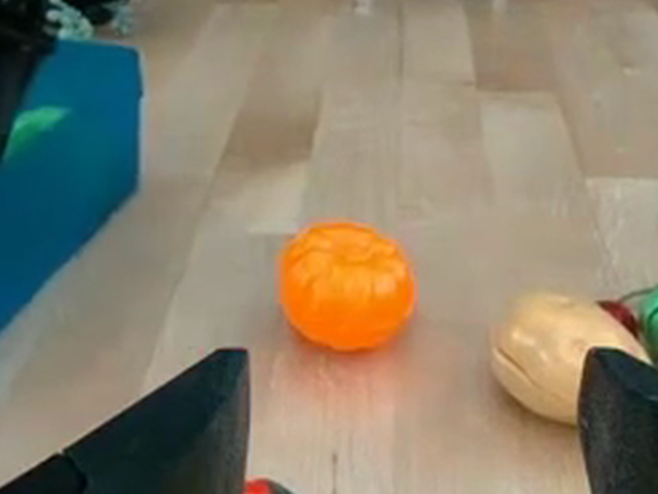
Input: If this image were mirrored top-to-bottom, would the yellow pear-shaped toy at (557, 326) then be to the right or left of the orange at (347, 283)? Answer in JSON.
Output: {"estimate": "right"}
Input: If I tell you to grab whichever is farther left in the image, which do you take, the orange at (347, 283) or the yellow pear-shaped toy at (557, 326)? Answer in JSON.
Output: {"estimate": "the orange"}
